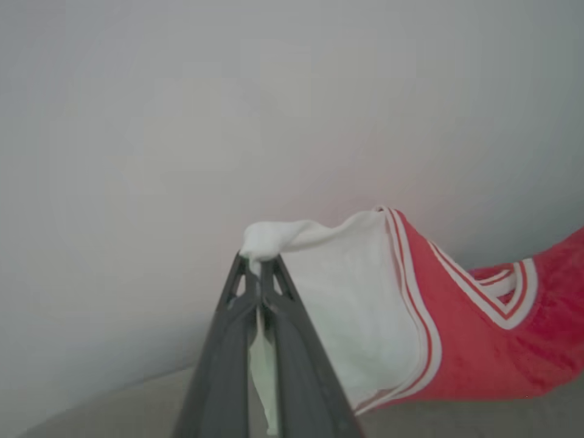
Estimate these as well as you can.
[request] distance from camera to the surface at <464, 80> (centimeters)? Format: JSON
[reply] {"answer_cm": 28.8}
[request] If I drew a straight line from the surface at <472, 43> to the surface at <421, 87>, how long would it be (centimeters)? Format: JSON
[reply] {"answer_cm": 5.6}
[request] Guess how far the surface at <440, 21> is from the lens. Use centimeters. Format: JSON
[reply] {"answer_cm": 25.7}
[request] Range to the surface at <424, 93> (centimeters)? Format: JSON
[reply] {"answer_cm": 28.4}
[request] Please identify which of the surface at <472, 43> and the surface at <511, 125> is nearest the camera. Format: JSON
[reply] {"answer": "surface at <472, 43>"}
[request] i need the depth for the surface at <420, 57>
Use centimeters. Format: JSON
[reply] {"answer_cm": 26.7}
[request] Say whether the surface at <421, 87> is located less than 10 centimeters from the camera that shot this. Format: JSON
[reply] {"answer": false}
